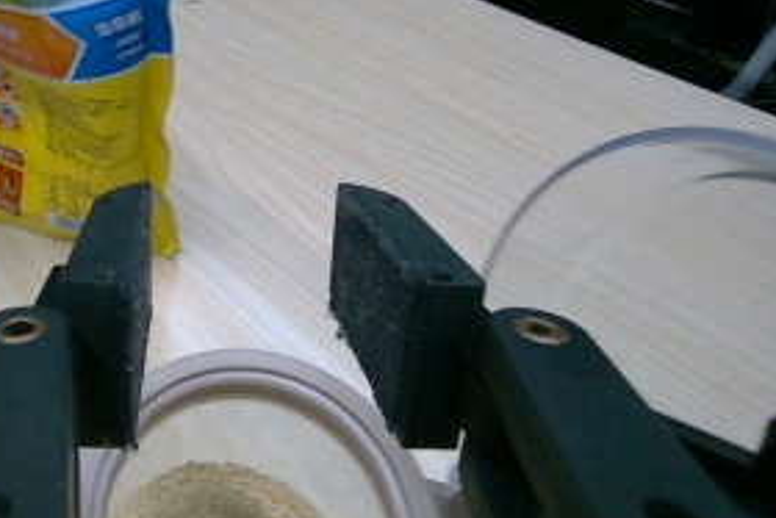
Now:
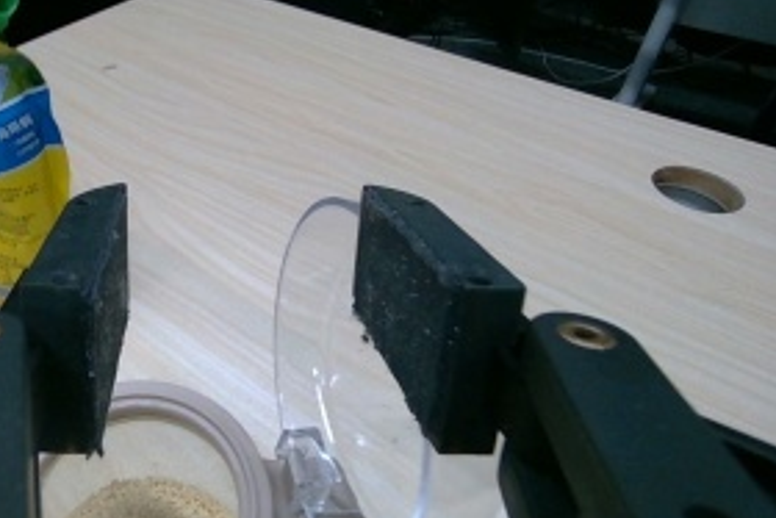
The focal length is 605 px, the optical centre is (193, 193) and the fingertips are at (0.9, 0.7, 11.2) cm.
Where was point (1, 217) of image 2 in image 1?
[80, 134]
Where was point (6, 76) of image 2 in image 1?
out of view
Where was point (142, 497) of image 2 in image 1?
[223, 487]
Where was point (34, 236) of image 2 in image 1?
[115, 162]
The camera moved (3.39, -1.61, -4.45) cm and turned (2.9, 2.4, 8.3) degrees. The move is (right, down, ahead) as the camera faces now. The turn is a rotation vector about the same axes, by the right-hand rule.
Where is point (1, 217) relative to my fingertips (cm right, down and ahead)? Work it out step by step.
In image 1: (80, 134)
Lens distortion: small
With the camera's turn undone = (80, 134) rotated by (-2.9, -2.4, -8.3) degrees = (49, 183)
Shift in x = 49 - 1 = 48 px
Pixels from centre = 49 - 193 = -144 px
Depth = (focal length × move right - pixels from centre × move ahead) / shift = (605 × 3.39 - (-144) × (-4.45)) / 48 = (2050.95 - 640.8) / 48 = 1410.15 / 48 = 29.4 cm
Right of the camera = (x - centre x) × depth / focal length = (1 - 193) × 29.4 / 605 = -9.3 cm
Down from the camera = (y - centre y) × depth / focal length = (217 - 193) × 29.4 / 605 = 1.2 cm
From the fingertips = (right, down, depth) - fingertips = (-9.3, 1.2, 29.4) - (0.9, 0.7, 11.2) = (-10.2, 0.5, 18.2) cm
If I closed now, would that point be between the fingertips? no
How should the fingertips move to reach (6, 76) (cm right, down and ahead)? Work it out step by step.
In image 1: out of view, so can't triangulate
Estimated depth ≈ 25.0 cm
Right of the camera = (x - centre x) × depth / focal length = (6 - 193) × 25.0 / 605 = -7.7 cm
Down from the camera = (y - centre y) × depth / focal length = (76 - 193) × 25.0 / 605 = -4.8 cm
From the fingertips = (right, down, depth) - fingertips = (-7.7, -4.8, 25.0) - (0.9, 0.7, 11.2) = (-8.6, -5.5, 13.8) cm
If I closed now, would that point be between the fingertips? no
